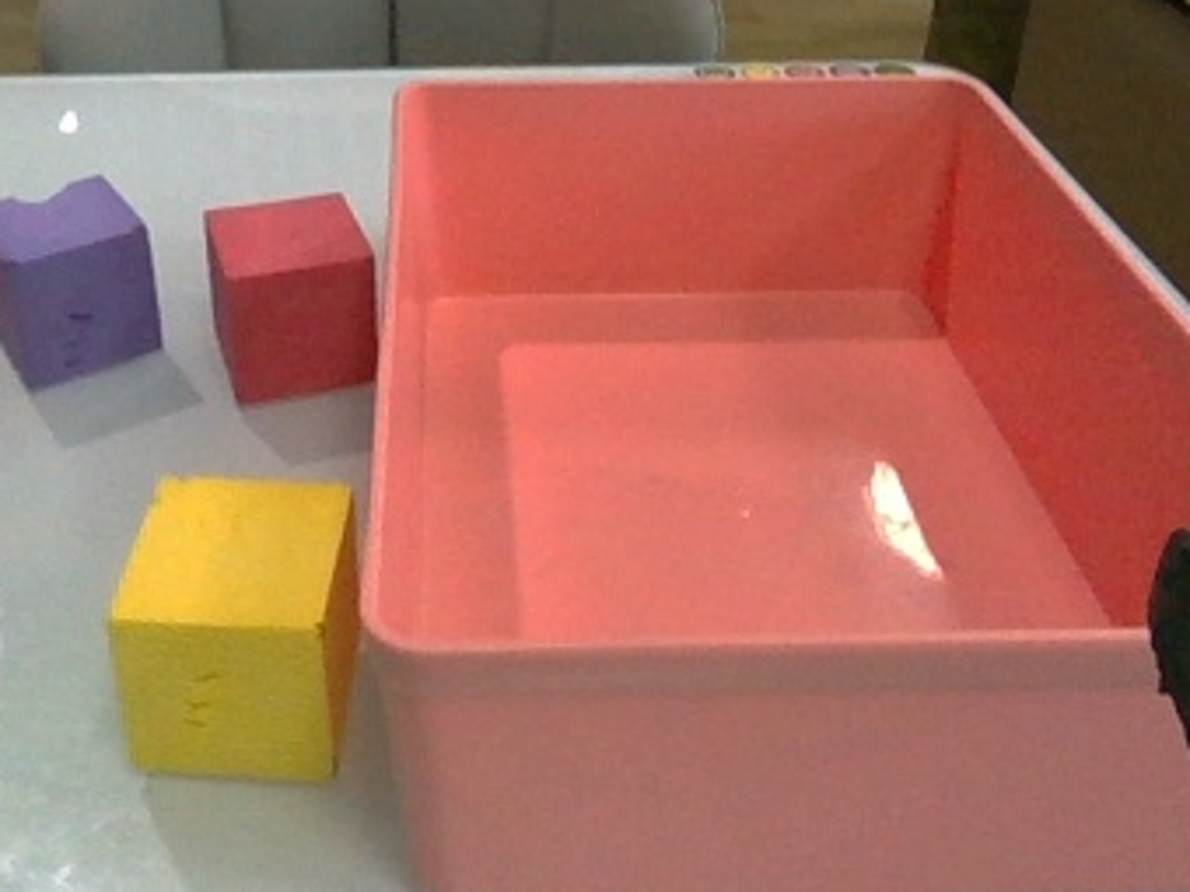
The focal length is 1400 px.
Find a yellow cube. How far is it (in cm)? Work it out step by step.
Location: (232, 620)
Endpoints: (232, 477), (232, 778)
Apparent size = 778 - 477 = 301 px
Real size ≈ 8.7 cm
Distance = focal length × real size / apparent size = 1400 × 8.7 / 301 = 40.5 cm
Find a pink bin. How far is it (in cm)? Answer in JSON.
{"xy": [824, 739], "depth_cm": 32.8}
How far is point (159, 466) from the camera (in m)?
0.542
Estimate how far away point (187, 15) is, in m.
1.050
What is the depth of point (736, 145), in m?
0.598
